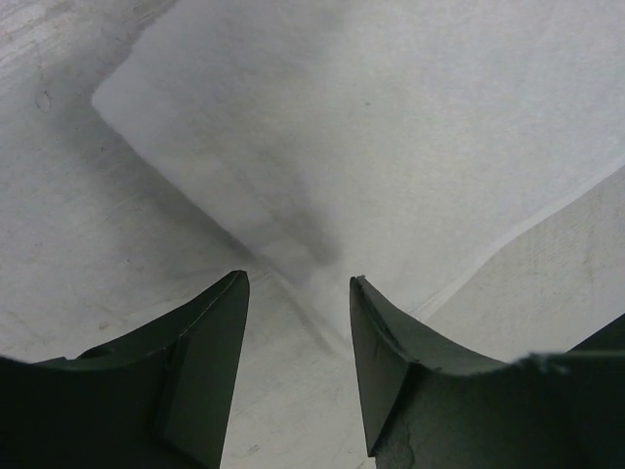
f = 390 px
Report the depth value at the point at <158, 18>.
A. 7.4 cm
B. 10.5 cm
B
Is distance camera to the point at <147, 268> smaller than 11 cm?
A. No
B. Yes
A
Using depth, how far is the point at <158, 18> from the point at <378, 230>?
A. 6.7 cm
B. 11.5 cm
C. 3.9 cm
B
